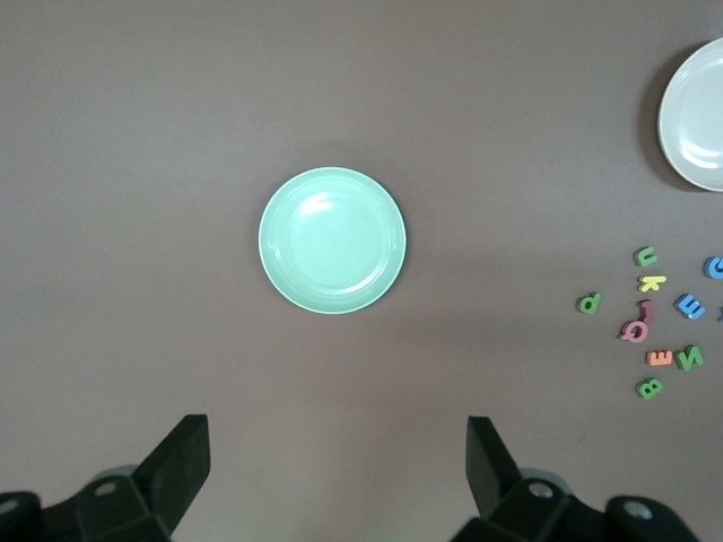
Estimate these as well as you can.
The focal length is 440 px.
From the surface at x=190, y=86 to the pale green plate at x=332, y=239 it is 28.1 cm.
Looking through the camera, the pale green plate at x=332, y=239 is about 61.7 cm away.
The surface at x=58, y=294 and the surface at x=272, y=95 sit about 42.2 cm from each other.
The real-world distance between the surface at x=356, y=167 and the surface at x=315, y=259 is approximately 13.9 cm.
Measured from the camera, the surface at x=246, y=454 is 67.3 cm away.
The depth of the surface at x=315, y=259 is 62.1 cm.
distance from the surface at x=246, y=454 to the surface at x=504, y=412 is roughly 40.1 cm
